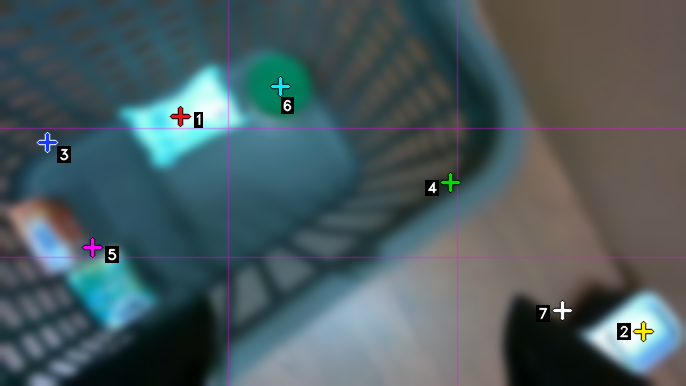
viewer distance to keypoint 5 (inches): 14.9
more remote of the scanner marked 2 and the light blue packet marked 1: scanner
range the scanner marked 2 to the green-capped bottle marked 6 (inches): 23.9
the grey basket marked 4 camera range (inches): 9.4
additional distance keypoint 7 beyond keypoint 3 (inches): 7.8
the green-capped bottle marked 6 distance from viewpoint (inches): 14.7
